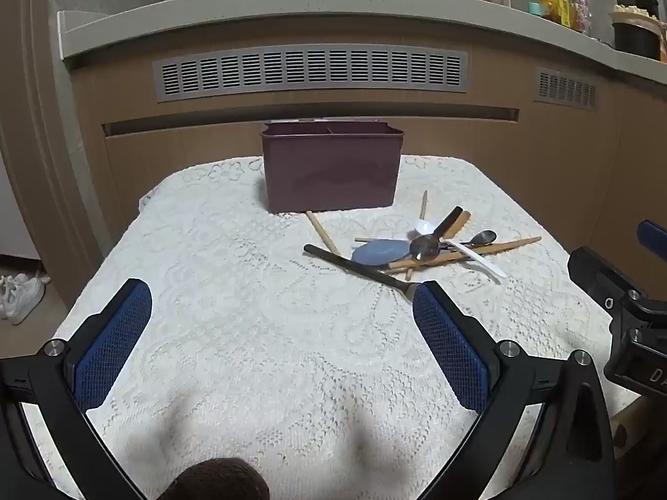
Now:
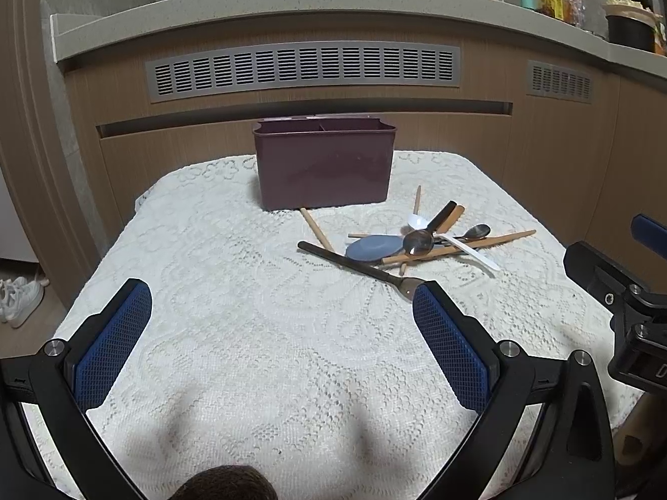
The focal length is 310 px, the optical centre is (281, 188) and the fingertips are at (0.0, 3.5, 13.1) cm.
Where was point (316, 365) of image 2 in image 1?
[321, 370]
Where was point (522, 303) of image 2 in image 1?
[527, 310]
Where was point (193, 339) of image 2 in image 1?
[197, 342]
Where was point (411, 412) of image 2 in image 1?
[417, 419]
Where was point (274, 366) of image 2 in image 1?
[279, 370]
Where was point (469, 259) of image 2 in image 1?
[475, 265]
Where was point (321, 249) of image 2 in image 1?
[327, 253]
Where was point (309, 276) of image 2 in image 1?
[315, 279]
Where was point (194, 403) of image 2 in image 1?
[197, 406]
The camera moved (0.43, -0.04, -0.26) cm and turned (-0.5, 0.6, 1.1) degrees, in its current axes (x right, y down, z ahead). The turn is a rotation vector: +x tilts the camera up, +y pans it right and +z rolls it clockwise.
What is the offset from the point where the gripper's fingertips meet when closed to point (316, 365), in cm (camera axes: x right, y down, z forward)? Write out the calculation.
In image 1: (321, 370)
Lens distortion: too large to triangulate
Depth ≈ 20.6 cm
Right of the camera ≈ 2.7 cm
Down from the camera ≈ 13.3 cm
From the fingertips = (right, down, depth) - fingertips = (2.7, 13.3, 20.6) - (0.0, 3.5, 13.1) = (2.7, 9.8, 7.5) cm
Would the fingertips close on that exact spot? no
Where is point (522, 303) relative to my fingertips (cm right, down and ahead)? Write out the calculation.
In image 1: (527, 310)
Lens distortion: too large to triangulate
Depth ≈ 21.6 cm
Right of the camera ≈ 23.3 cm
Down from the camera ≈ 11.1 cm
From the fingertips = (right, down, depth) - fingertips = (23.3, 11.1, 21.6) - (0.0, 3.5, 13.1) = (23.3, 7.6, 8.5) cm
Would the fingertips close on that exact spot? no
